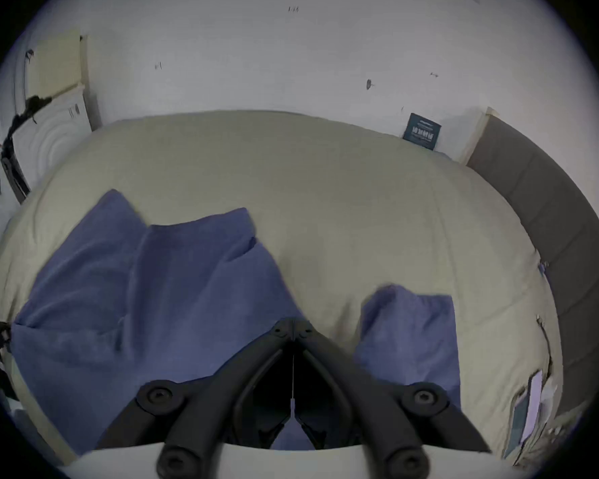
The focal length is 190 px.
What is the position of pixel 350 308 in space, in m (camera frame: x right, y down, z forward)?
(0.050, 0.067, 0.175)

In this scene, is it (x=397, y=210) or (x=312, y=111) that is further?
(x=312, y=111)

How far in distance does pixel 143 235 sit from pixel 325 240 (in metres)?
0.222

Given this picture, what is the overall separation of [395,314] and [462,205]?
0.389 meters

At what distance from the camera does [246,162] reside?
0.989 ft

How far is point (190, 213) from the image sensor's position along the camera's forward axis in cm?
21.2

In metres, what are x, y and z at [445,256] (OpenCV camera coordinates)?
(0.225, 0.027, 0.240)

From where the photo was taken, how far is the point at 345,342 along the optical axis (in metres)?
0.156

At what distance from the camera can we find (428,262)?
0.227 meters

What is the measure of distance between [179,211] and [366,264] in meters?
0.238

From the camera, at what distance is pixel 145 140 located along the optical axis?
1.083 ft

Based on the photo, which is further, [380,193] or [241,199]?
[380,193]

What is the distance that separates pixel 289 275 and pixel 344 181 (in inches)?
7.93

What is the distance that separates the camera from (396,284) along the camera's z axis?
199 mm

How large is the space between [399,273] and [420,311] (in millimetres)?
53

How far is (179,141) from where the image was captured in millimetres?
331

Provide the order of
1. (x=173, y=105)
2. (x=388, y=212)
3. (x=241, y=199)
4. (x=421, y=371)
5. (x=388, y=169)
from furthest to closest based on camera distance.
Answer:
(x=173, y=105) > (x=388, y=169) > (x=388, y=212) > (x=241, y=199) > (x=421, y=371)

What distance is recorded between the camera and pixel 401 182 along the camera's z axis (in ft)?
1.159

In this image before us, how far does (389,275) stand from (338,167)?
0.224 m

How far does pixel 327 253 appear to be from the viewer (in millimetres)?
210

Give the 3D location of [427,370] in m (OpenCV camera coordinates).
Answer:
(0.135, 0.138, 0.141)

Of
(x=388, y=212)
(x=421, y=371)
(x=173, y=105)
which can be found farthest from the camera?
(x=173, y=105)

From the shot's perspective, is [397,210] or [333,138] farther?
[333,138]
